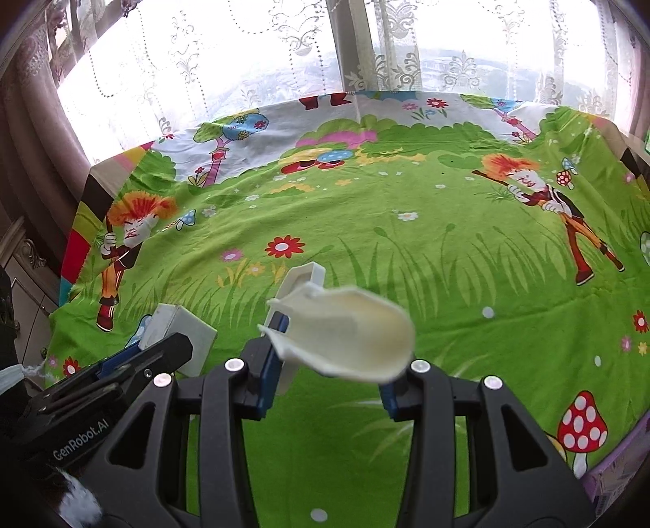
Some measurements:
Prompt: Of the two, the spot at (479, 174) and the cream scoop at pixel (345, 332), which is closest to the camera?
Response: the cream scoop at pixel (345, 332)

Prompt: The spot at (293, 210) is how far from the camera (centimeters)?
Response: roughly 28.1 cm

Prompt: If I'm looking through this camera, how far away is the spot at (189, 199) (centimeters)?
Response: roughly 36.7 cm

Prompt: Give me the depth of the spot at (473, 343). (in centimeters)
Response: roughly 14.3 cm

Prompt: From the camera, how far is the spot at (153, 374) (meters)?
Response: roughly 0.093 m

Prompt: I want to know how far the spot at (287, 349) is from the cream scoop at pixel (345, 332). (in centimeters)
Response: roughly 2.4 cm

